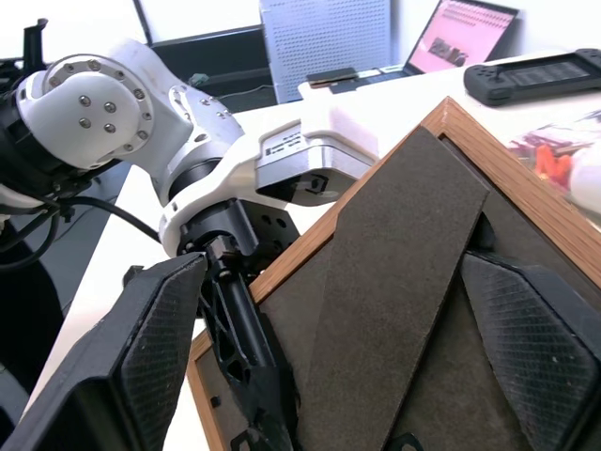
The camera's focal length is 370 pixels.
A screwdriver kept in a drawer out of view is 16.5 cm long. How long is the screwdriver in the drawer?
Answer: The screwdriver is 16.5 cm long.
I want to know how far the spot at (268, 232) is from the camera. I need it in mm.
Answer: 161
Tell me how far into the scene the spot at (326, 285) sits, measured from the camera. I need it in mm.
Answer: 120
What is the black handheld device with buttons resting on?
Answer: The black handheld device is on the white table.
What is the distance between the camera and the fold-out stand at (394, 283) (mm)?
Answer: 106
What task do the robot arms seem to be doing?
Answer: Handling a picture frame.
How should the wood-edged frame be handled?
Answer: Hold it gently by its edges.
